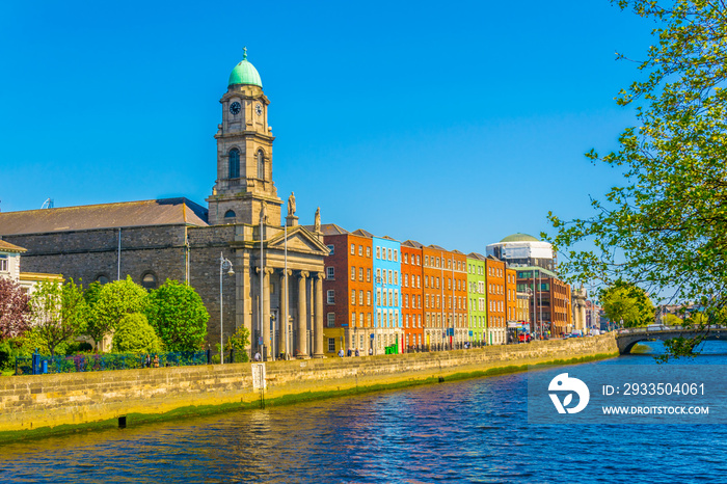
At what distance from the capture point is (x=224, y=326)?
78.0 m

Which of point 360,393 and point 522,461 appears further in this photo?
point 360,393

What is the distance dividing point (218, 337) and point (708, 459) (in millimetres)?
53742

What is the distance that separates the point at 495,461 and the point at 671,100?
19.2 meters

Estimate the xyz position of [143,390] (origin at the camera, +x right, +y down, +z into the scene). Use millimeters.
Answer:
(-11901, 8019, 43000)

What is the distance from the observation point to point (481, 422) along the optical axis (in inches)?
1742

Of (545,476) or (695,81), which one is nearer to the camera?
(695,81)

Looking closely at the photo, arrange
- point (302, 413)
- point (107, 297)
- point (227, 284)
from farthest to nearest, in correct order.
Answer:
point (227, 284), point (107, 297), point (302, 413)

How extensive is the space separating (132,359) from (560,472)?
2643cm

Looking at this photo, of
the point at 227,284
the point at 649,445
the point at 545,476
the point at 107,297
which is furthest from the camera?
the point at 227,284

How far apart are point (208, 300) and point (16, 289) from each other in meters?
24.3

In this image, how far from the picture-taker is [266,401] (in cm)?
5275

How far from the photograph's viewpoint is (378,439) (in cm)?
3778

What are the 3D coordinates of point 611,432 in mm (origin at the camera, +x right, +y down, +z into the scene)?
(12543, 9650, 40188)

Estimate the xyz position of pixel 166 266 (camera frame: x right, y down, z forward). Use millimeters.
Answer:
(-19777, 2453, 79750)

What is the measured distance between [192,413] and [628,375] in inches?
1939

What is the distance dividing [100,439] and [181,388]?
918cm

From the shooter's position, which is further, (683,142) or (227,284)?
(227,284)

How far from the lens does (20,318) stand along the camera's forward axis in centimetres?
5394

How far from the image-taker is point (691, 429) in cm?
4069

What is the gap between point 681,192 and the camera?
54.3 feet

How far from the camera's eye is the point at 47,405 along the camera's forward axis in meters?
37.2

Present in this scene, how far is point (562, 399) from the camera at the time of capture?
5850 cm
